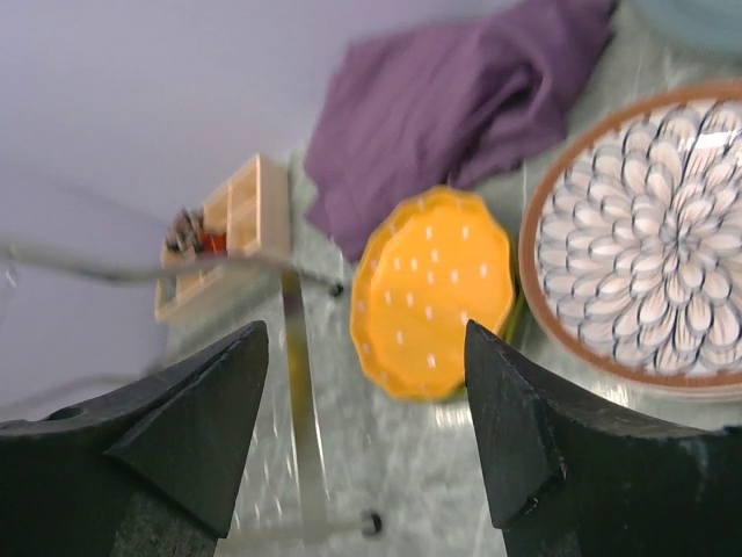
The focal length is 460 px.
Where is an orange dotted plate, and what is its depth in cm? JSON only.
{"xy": [434, 273], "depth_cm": 43.3}
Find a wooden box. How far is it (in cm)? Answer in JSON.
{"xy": [248, 208], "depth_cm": 67.5}
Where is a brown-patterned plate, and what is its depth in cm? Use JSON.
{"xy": [632, 229], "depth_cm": 33.2}
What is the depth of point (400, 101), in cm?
51.4
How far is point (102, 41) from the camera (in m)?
0.554
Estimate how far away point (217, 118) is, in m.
0.683
